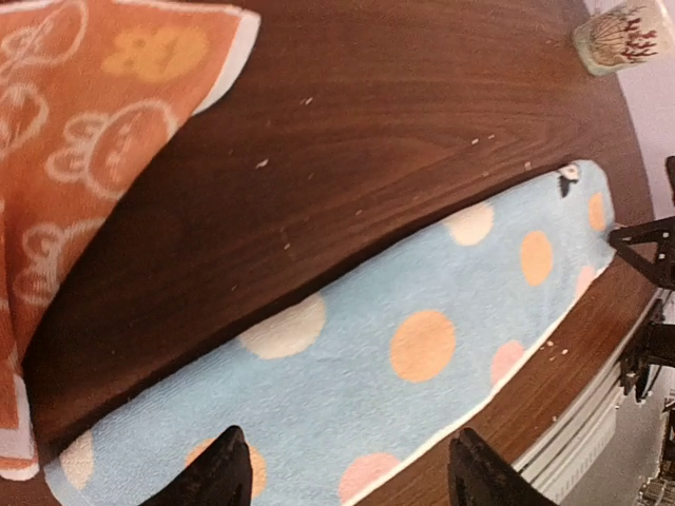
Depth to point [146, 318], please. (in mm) 149 mm.
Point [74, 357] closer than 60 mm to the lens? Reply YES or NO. NO.
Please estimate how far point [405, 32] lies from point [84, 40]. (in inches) 8.3 in.
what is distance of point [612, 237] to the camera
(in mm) 299 mm.
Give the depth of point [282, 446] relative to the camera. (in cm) 16.9 cm.
